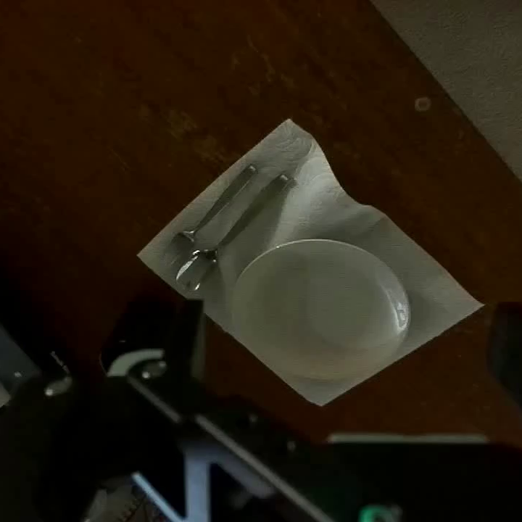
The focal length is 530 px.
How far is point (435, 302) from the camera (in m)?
0.65
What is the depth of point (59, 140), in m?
0.62
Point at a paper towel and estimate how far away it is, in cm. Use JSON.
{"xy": [313, 212], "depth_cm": 58.9}
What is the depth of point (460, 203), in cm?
57.9
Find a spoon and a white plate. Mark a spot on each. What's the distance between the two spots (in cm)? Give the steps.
Spoon: pixel (197, 267), depth ~ 66.6 cm
White plate: pixel (319, 299), depth ~ 66.6 cm
Offset across the image ~ 15.8 cm
Depth offset = 66.6 - 66.6 = 0.0 cm
Distance = sqrt(offset across the image**2 + depth offset**2) = sqrt(15.8**2 + 0.0**2) = 15.8 cm
